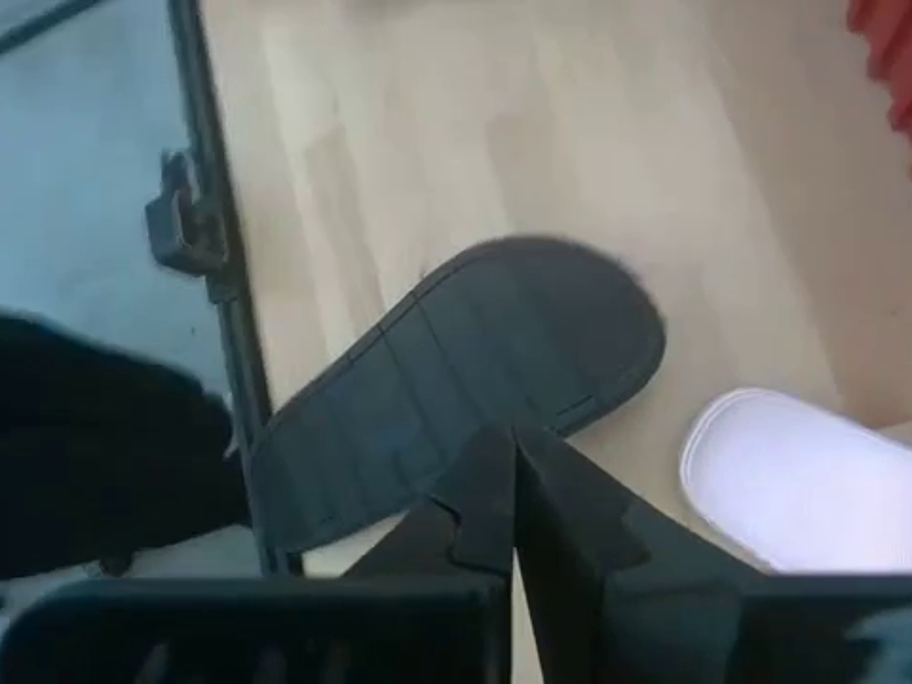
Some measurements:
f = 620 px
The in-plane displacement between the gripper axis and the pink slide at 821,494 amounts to 157 millimeters right and 114 millimeters down.
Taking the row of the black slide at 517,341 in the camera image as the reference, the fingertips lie below it.
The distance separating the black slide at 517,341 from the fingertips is 181 millimeters.
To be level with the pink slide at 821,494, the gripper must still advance 149 millimeters.
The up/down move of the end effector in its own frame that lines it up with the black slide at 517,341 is 46 millimeters down.
